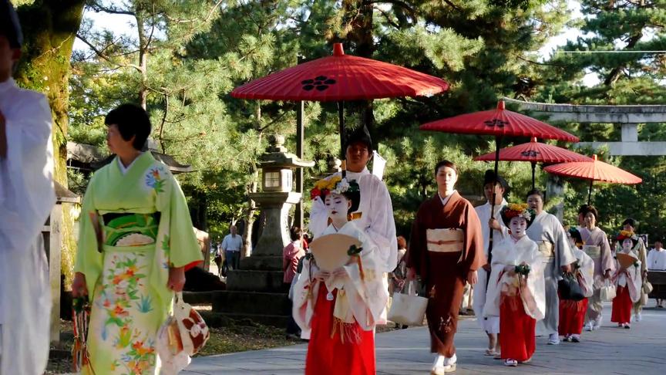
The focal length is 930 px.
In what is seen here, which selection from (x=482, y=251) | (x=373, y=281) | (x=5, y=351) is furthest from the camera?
(x=482, y=251)

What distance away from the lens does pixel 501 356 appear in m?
9.61

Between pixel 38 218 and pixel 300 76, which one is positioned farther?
pixel 300 76

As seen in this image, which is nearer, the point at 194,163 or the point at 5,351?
the point at 5,351

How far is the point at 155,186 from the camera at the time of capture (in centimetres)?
538

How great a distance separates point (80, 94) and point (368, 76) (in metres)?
11.6

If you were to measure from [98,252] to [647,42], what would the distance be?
29117 mm

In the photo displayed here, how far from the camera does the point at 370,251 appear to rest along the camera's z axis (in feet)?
22.9

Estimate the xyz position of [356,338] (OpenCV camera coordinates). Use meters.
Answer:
(0.17, 1.10, 6.82)

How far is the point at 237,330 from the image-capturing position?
1259 cm

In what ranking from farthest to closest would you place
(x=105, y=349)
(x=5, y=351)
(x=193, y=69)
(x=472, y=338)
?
(x=193, y=69)
(x=472, y=338)
(x=105, y=349)
(x=5, y=351)

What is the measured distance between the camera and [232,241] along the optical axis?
24.8 meters

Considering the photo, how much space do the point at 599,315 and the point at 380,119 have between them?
22.0ft

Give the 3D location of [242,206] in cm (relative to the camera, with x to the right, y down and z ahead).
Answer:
(-303, 63, 3117)

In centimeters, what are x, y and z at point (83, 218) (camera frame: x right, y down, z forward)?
(-146, 18, 546)

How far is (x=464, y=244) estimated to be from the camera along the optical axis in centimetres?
876

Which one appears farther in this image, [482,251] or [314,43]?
[314,43]

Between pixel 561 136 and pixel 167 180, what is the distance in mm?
6345

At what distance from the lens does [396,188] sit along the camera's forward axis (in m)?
24.6

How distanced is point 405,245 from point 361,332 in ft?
31.3

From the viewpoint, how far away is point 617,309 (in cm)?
1543

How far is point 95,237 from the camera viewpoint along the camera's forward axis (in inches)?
213

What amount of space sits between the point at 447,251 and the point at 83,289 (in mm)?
4260
